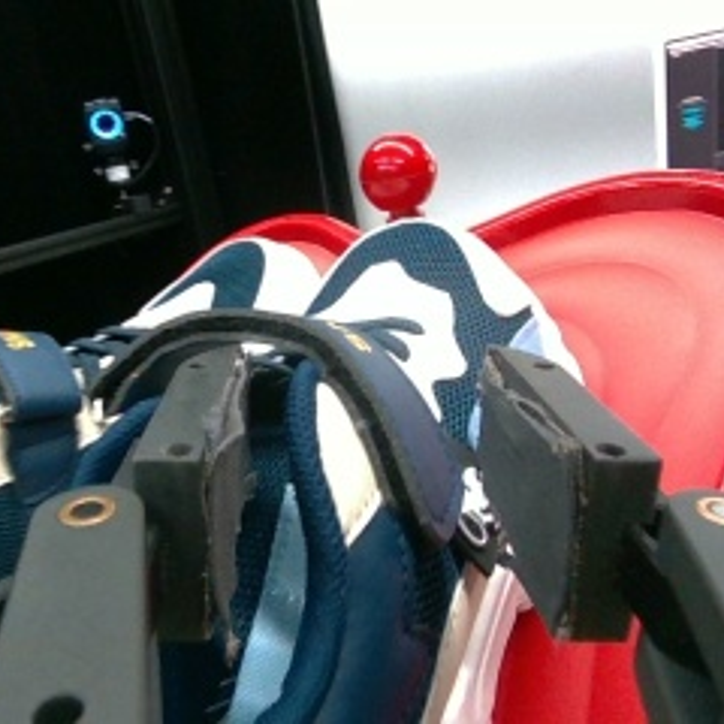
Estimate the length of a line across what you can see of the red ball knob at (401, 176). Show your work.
Physical size ≈ 3.0 cm
Endpoints: (360, 176), (435, 176)
Apparent size = 435 - 360 = 75 px
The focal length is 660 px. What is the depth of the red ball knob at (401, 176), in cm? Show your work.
Depth = focal length × physical size / apparent size = 660 × 3.0 / 75 = 26.4 cm
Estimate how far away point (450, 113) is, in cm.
151.4
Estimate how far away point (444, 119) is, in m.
1.52
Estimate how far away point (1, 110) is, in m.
1.14
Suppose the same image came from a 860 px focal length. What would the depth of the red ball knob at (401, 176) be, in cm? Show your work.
Depth = focal length × physical size / apparent size = 860 × 3.0 / 75 = 34.4 cm
